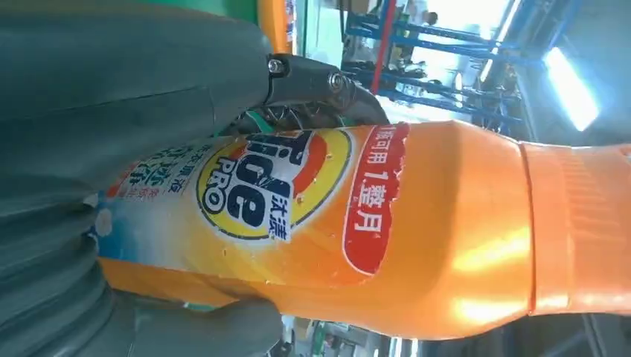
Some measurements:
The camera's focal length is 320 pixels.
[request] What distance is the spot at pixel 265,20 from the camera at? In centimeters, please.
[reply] Its depth is about 54.3 centimetres.
